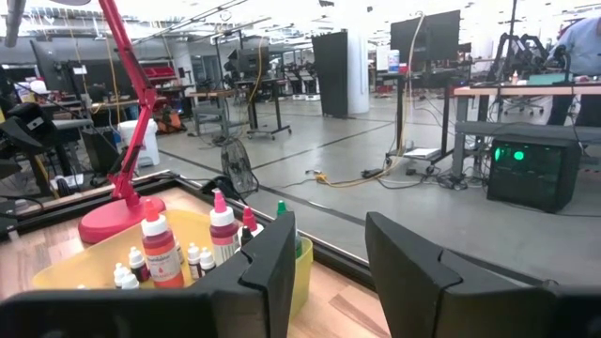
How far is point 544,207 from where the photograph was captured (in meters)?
2.20

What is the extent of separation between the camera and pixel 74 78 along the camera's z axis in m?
3.31

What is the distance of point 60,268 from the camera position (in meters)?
0.34

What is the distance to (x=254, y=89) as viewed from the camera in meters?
4.88

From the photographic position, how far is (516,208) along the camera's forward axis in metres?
2.23

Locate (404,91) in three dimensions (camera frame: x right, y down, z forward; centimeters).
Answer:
(106.9, -82.6, 316.7)

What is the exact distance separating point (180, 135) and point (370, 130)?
3.23m

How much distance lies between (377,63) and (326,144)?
2.00 m

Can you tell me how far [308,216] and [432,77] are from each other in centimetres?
171.3

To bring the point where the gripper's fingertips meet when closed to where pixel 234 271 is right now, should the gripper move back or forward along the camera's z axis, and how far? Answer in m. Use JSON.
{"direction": "back", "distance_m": 0.044}

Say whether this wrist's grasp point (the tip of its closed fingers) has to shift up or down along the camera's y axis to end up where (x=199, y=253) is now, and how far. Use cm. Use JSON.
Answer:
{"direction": "down", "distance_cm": 8.8}

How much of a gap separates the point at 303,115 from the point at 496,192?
158.48 inches

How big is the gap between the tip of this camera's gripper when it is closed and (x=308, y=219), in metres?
2.28

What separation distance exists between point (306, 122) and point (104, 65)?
3.12m

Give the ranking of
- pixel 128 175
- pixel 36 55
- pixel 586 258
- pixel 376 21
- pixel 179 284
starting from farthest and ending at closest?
1. pixel 376 21
2. pixel 36 55
3. pixel 586 258
4. pixel 128 175
5. pixel 179 284

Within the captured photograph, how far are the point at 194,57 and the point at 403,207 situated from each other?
425.3cm

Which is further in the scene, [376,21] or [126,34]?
[376,21]

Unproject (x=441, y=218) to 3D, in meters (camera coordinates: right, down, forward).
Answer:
(1.019, 0.343, 2.209)

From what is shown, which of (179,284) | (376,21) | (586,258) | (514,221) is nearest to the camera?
(179,284)

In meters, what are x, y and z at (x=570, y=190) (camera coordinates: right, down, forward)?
(1.982, 0.141, 2.225)

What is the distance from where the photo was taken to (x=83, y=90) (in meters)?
3.45

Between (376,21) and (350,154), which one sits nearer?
(350,154)

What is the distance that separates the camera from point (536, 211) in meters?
2.18

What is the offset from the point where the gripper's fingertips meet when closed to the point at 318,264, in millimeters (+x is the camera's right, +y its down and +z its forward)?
(14, 111, 314)

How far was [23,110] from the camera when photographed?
47.4 centimetres

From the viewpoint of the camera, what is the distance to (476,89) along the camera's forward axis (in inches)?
85.92

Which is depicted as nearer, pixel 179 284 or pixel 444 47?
pixel 179 284
